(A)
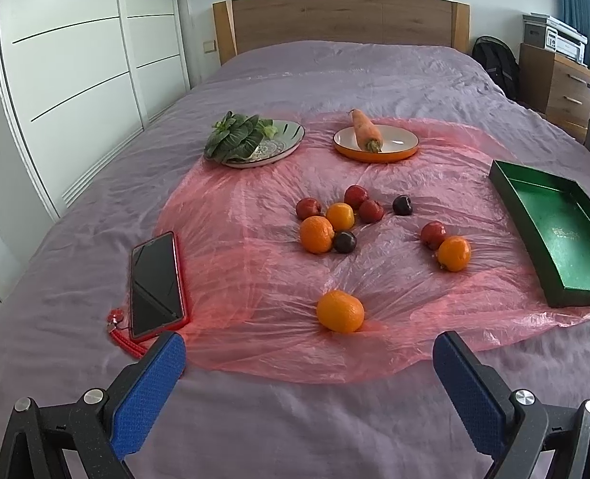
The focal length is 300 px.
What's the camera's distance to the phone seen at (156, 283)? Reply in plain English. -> Roughly 0.329 m.
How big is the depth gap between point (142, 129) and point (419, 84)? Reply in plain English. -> Around 0.302 m, I think.
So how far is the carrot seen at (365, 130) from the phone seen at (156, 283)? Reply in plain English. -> 0.430 m or so.
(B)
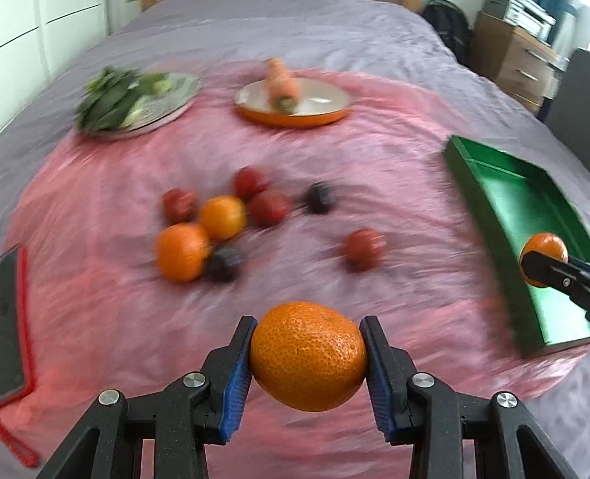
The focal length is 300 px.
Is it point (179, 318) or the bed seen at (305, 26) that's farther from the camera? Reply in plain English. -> The bed seen at (305, 26) is further.
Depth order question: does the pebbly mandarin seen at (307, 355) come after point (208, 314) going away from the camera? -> No.
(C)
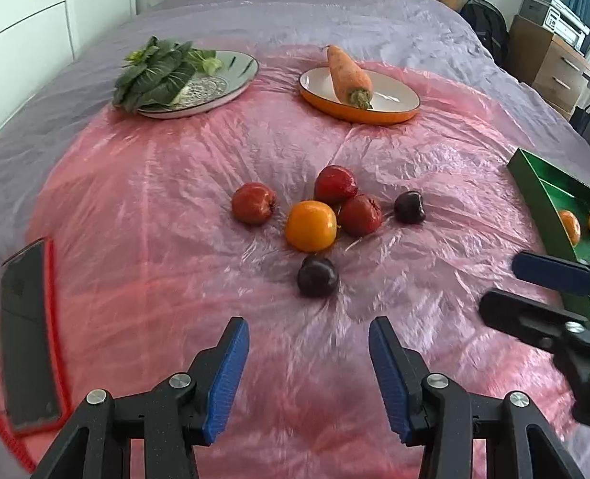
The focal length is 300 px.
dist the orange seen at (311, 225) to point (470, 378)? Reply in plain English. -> The distance is about 0.152 m.
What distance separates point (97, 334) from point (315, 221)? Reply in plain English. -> Roughly 0.170 m.
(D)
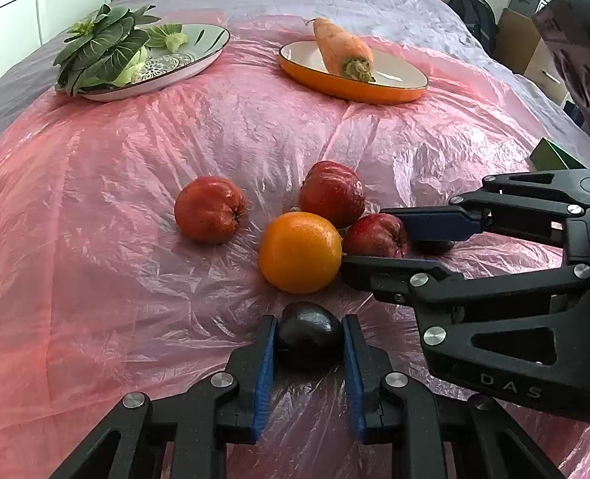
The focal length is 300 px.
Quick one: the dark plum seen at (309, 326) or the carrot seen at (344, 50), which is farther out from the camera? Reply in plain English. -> The carrot is farther.
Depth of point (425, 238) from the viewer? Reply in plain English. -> 0.141 m or so.
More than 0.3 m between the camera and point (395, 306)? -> No.
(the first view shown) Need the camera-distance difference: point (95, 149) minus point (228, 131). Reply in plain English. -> Point (95, 149) sits 0.431 m further back.
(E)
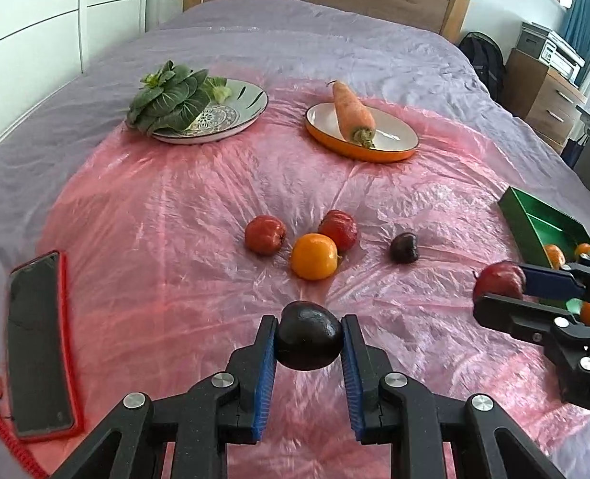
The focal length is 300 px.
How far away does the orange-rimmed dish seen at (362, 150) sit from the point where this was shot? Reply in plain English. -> Looks like 0.348 m.
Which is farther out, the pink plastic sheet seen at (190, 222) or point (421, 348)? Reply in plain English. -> The pink plastic sheet seen at (190, 222), I'd say.
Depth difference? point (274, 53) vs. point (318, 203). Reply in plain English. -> Around 0.364 m deeper.
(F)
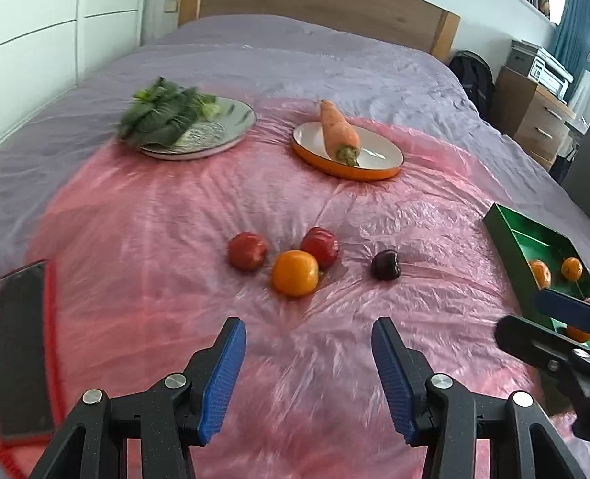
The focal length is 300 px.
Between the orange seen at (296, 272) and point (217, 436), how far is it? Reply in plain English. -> About 0.132 m, straight-line.
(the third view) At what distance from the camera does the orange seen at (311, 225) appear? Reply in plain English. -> Somewhere near 0.205 m.
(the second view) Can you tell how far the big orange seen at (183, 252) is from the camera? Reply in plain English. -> It's about 0.204 m away.
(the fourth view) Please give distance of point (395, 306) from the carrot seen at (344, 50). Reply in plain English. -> Just about 0.239 m.
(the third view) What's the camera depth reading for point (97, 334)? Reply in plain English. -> Estimated at 0.153 m.
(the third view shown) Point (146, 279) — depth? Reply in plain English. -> That's 0.177 m.
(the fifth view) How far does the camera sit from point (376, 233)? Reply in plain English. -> Looks like 0.264 m.
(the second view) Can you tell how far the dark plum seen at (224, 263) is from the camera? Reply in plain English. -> The depth is 0.214 m.
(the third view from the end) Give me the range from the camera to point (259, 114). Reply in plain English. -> Point (259, 114) sits about 0.199 m away.
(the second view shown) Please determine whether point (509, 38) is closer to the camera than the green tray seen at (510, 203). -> No.
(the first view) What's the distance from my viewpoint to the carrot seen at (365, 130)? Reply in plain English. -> It's 0.504 m away.
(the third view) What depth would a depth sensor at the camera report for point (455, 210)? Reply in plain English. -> I'd estimate 0.238 m.
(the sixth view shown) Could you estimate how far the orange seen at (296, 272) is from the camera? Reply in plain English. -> 0.226 m or so.
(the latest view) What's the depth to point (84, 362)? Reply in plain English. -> That's 0.152 m.
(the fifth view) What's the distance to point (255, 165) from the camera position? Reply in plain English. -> That's 0.308 m.
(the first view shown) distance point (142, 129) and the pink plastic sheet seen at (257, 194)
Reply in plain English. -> Straight line: 1.192 m.
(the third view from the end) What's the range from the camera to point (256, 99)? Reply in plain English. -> Roughly 0.215 m.
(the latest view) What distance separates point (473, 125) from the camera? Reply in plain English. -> Depth: 0.831 m.
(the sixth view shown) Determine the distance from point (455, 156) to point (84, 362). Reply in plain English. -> Roughly 0.567 m.
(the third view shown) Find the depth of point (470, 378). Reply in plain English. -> 0.150 m, roughly.
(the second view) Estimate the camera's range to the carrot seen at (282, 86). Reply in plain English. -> The carrot seen at (282, 86) sits about 0.359 m away.
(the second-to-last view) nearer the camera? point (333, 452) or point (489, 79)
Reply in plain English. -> Point (333, 452), it seems.
